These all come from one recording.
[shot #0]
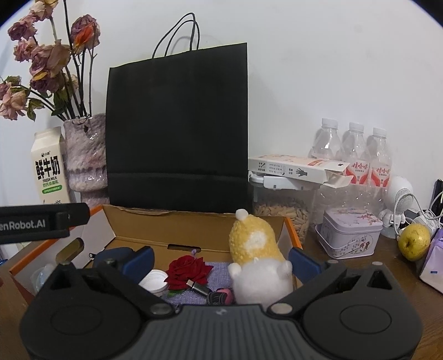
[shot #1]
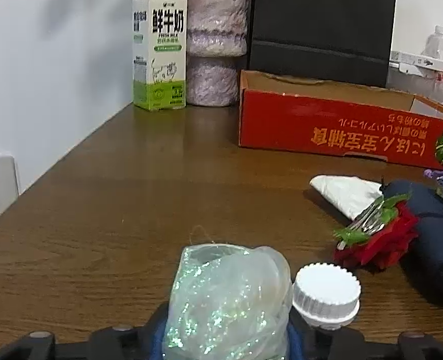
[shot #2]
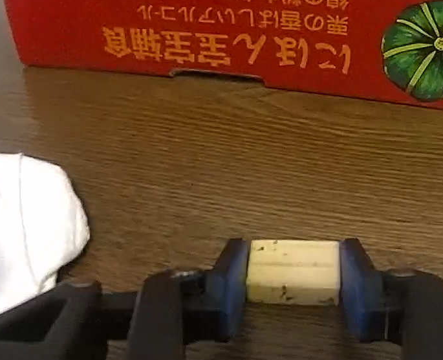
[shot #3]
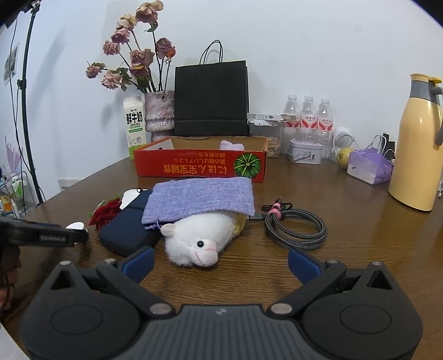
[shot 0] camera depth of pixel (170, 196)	32.6 centimetres
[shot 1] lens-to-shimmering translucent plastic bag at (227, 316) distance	11.7 centimetres
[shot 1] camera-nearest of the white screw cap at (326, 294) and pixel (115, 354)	Pixel (115, 354)
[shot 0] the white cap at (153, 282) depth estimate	23.5 centimetres
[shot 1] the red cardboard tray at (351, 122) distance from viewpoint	43.6 centimetres
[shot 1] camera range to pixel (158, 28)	58.4 centimetres
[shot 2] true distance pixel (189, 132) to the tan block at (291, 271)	13.0 centimetres
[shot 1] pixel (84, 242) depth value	25.2 centimetres
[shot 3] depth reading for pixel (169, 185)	28.6 centimetres
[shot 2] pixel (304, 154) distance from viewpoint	22.6 centimetres
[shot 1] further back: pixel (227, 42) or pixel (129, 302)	Pixel (227, 42)
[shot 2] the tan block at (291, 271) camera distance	13.4 centimetres
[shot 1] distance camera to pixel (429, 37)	70.0 centimetres
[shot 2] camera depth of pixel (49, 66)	32.4 centimetres
